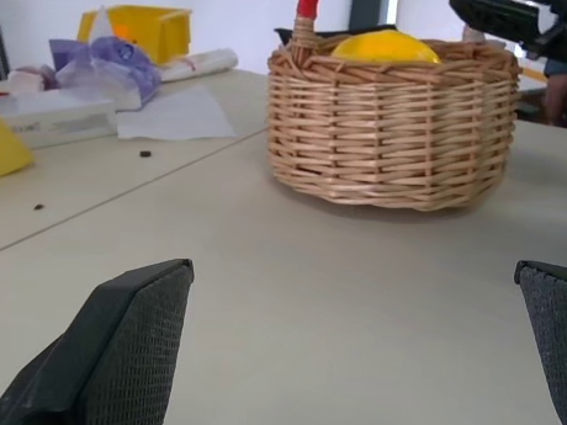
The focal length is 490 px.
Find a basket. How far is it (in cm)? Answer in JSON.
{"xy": [383, 134], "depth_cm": 32.7}
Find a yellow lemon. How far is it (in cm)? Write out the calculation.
Location: (381, 46)
Edge pixels: (339, 44), (428, 46)
Size in pixels = √((428 − 339)² + (46 − 44)²) = 89 px
Real size ≈ 6.8 cm
Depth = focal length × real size / size in pixels = 490 × 6.8 / 89 = 37.4 cm
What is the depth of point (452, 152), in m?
0.332
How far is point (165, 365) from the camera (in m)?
0.087
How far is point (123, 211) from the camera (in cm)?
34.7
